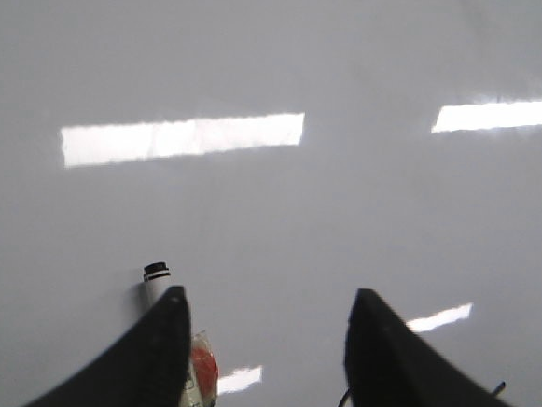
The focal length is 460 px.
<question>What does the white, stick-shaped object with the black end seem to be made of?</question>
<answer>Plastic, most likely</answer>
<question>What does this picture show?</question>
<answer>Two dark, blurry gripper fingers reach over a pale grey surface with bright light reflections, near a white marker-like object and something red.</answer>
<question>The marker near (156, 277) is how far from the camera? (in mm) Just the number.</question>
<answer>276</answer>
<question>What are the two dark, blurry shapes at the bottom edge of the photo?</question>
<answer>They appear to be the fingers of the gripper.</answer>
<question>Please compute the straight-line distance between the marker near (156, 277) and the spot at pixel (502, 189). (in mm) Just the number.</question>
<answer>337</answer>
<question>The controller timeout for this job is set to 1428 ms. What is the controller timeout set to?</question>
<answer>1428 ms</answer>
